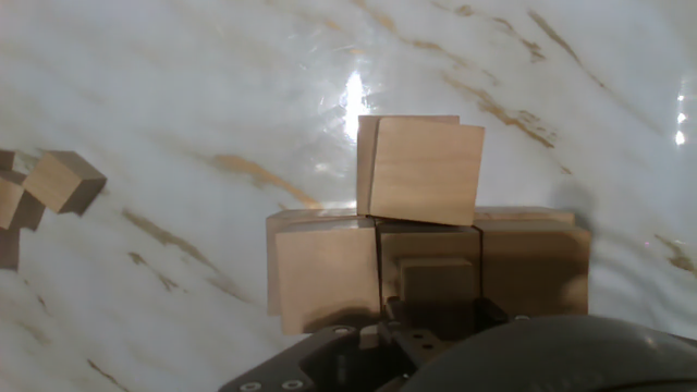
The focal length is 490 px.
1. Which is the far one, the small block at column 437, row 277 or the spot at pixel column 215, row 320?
spot at pixel column 215, row 320
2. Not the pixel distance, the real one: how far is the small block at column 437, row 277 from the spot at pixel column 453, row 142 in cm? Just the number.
7.7
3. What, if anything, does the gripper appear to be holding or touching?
It appears to have a small wooden block between its fingers.
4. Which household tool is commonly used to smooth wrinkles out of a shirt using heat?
A clothes iron
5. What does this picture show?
A dark robotic gripper is positioned over an arrangement of plain wooden blocks on a white marble-patterned surface, with a few more blocks off to the left.
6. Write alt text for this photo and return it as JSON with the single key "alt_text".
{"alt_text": "View from above of a dark gripper among stacked wooden blocks on a glossy white surface with golden-brown veins"}
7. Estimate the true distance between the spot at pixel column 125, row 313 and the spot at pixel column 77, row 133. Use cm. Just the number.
13.0
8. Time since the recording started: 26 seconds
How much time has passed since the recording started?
26 seconds have passed since the recording started.
